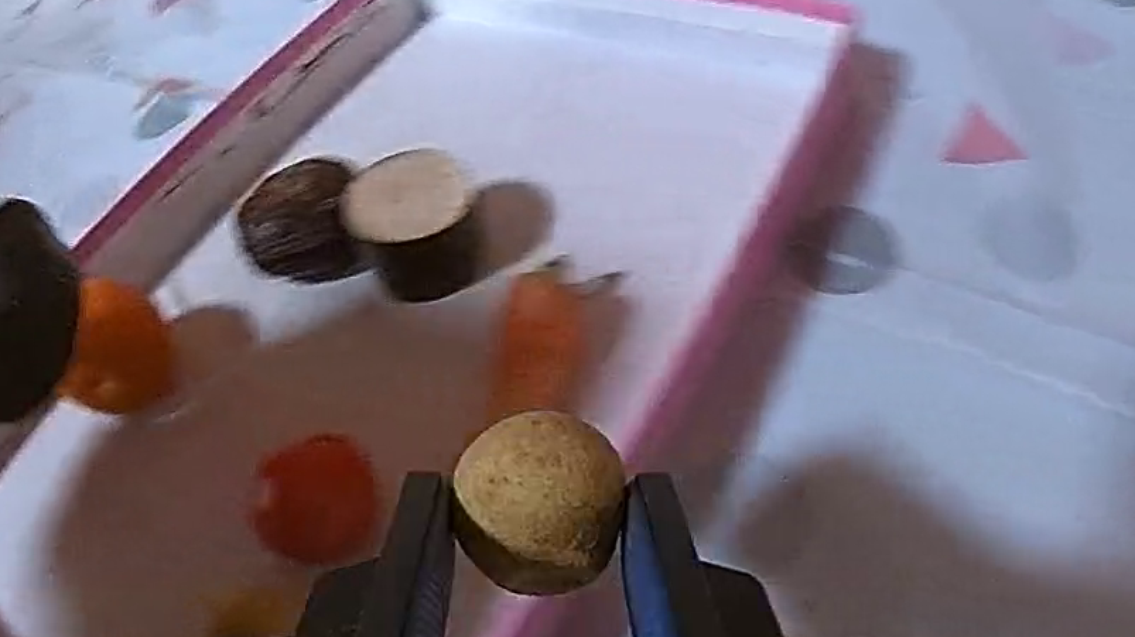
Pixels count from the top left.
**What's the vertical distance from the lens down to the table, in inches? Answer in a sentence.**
The camera is 7.0 inches above the table.

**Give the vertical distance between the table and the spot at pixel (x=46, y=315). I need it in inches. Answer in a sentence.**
Relative to the table, the height of the spot at pixel (x=46, y=315) is 2.9 inches.

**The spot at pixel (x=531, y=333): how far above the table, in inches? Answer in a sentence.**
Relative to the table, the height of the spot at pixel (x=531, y=333) is 0.6 inches.

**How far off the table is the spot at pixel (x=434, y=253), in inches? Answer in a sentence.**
Relative to the table, the height of the spot at pixel (x=434, y=253) is 0.6 inches.

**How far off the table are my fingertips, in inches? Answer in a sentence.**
The fingertips are 2.3 inches off the table.

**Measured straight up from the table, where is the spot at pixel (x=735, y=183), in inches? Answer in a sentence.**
Relative to the table, the height of the spot at pixel (x=735, y=183) is 0.0 inches.

